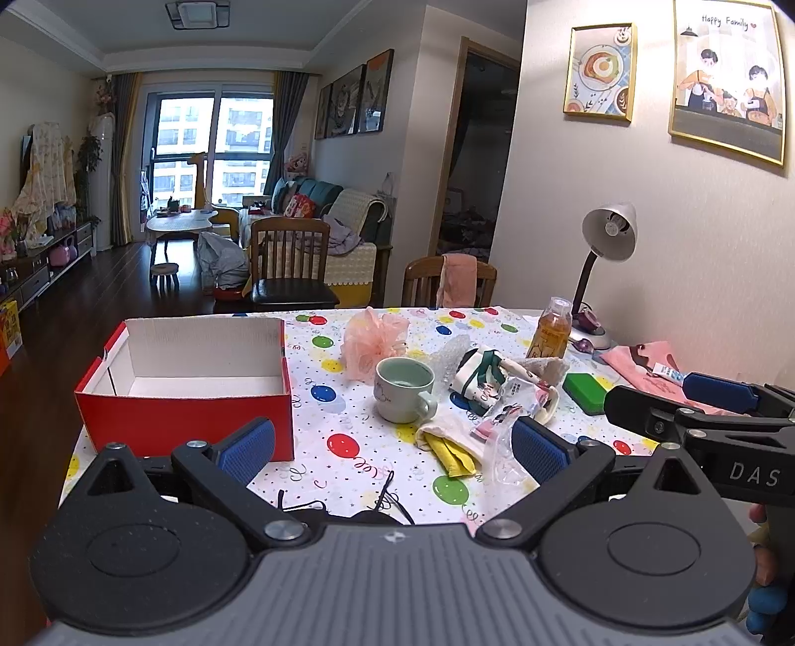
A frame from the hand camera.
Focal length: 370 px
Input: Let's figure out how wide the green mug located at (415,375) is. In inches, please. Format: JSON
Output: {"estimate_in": 3}
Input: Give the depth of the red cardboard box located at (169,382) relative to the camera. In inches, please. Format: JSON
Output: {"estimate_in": 21}
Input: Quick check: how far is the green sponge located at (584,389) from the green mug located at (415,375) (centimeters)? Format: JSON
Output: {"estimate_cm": 34}
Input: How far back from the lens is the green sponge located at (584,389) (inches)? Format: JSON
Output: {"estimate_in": 26}
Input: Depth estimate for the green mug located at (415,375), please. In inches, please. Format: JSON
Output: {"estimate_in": 23}
